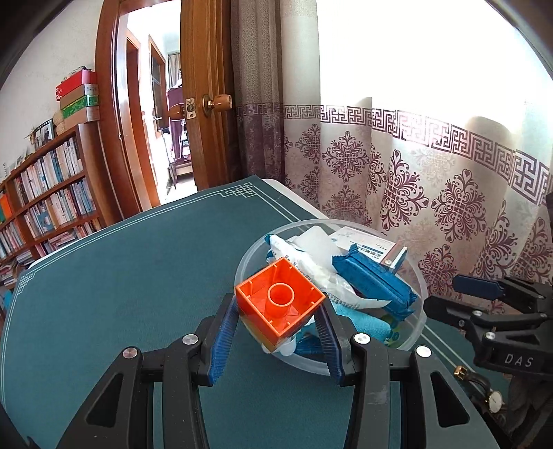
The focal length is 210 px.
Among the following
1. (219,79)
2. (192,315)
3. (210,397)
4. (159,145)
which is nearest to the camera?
(210,397)

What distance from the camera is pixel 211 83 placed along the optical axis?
49.7cm

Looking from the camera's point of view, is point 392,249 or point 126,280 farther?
point 126,280

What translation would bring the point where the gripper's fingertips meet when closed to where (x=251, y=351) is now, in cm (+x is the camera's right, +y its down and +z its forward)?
(-2.7, 7.5, 6.4)

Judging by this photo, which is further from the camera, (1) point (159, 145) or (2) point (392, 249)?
(1) point (159, 145)

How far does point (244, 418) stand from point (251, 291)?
0.134 meters

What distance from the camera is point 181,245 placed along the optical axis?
13.06 inches

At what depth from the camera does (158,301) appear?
0.241 m

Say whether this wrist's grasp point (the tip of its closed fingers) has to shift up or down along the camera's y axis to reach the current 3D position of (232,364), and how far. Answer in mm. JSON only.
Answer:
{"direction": "down", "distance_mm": 85}

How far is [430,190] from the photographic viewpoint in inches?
10.96

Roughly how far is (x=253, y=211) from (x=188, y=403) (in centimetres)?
37.7

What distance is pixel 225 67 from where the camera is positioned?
62.1 centimetres

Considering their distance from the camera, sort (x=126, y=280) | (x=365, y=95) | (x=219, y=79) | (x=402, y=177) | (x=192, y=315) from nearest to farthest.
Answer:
(x=192, y=315) → (x=126, y=280) → (x=402, y=177) → (x=365, y=95) → (x=219, y=79)

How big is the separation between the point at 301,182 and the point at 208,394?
0.725 m

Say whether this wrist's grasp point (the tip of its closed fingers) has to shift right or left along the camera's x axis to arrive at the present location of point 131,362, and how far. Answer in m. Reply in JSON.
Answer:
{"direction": "left", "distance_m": 0.055}

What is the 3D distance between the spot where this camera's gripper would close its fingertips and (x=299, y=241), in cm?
10.5

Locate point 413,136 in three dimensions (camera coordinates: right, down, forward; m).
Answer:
(0.206, -0.163, 0.247)

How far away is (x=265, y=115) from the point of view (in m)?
0.707

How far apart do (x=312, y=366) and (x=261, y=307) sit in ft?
0.295

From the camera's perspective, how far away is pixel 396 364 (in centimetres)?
6.4

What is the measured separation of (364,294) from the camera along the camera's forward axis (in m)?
0.188

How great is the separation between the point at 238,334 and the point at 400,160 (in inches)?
13.39

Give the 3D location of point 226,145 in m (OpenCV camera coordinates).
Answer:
(-0.195, -0.368, 0.726)

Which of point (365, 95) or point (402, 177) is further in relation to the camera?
point (365, 95)

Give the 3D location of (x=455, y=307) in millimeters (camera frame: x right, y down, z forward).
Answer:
(124, 45, 105)

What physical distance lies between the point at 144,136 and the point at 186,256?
7.469 ft

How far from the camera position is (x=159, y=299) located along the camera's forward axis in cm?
24.3
